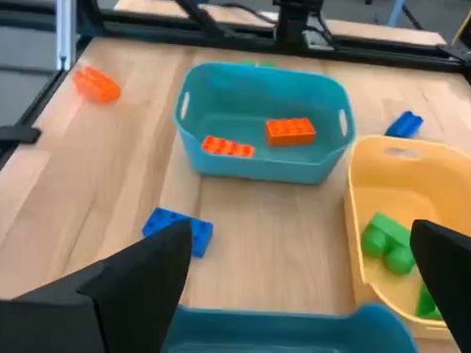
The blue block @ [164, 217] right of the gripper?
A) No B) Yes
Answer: A)
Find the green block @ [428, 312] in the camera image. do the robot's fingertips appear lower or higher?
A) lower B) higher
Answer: B)
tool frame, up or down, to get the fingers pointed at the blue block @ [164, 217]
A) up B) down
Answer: B)
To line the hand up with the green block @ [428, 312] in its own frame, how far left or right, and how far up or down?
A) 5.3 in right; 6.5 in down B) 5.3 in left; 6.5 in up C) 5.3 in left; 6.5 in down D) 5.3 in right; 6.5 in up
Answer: A)
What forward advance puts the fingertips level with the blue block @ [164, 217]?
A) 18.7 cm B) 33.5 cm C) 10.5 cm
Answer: A)
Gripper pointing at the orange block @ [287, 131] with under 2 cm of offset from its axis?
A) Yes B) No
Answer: B)
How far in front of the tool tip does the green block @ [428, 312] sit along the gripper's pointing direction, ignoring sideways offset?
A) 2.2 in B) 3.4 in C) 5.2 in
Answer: C)
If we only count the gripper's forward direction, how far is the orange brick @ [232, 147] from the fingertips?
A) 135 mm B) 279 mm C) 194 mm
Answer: B)
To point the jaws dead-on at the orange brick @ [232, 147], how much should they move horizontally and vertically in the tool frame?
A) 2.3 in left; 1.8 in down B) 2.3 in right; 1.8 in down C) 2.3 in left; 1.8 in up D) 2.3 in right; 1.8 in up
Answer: A)
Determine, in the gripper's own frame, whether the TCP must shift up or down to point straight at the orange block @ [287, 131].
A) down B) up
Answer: A)
